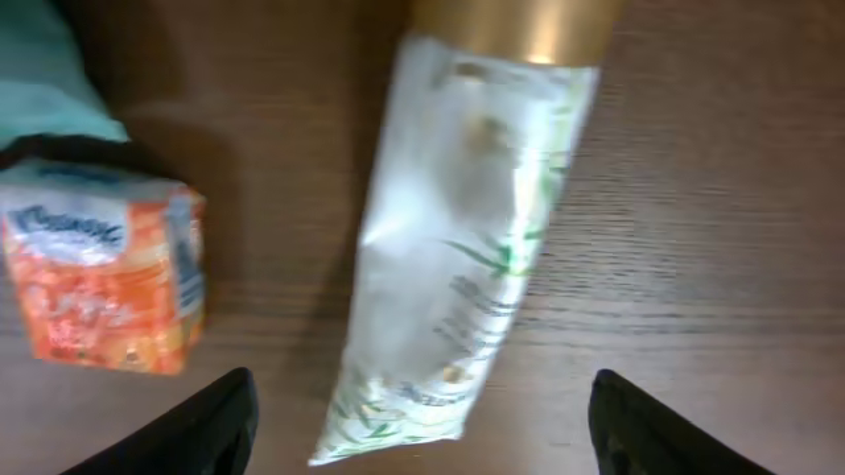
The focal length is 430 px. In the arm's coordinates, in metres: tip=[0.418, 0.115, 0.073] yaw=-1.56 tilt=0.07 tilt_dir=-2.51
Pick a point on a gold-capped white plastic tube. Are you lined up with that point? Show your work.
Gold-capped white plastic tube: pixel (461, 265)
Going straight down, the gripper lands at: (413, 272)
Offset right in the picture ~ 0.014 m
Offset up in the picture ~ 0.006 m
Picture right, in the arm's axes = (cos(yaw), sin(yaw)) = (cos(-1.56), sin(-1.56)) = (0.011, -1.000)
Picture up, in the arm's axes = (-sin(yaw), cos(yaw)) = (1.000, 0.011)
Move = offset right * picture right + offset up * picture up = 0.014 * (0.011, -1.000) + 0.006 * (1.000, 0.011) = (0.006, -0.014) m
Goal = tip + move = (0.418, 0.115) + (0.006, -0.014) = (0.424, 0.101) m
Distance to move = sqrt(0.006**2 + (-0.014)**2) = 0.015 m
Lined up (within 0.02 m)? 0.015 < 0.02, so yes
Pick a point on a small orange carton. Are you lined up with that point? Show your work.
Small orange carton: pixel (106, 279)
Going straight down, the gripper lands at: (413, 272)
Offset right in the picture ~ -0.104 m
Offset up in the picture ~ -0.005 m
Picture right, in the arm's axes = (cos(yaw), sin(yaw)) = (cos(-1.56), sin(-1.56)) = (0.011, -1.000)
Picture up, in the arm's axes = (-sin(yaw), cos(yaw)) = (1.000, 0.011)
Move = offset right * picture right + offset up * picture up = -0.104 * (0.011, -1.000) + (-0.005) * (1.000, 0.011) = (-0.006, 0.104) m
Goal = tip + move = (0.418, 0.115) + (-0.006, 0.104) = (0.412, 0.219) m
Distance to move = sqrt((-0.006)**2 + 0.104**2) = 0.104 m
Lined up (within 0.02 m)? 0.104 >= 0.02, so no
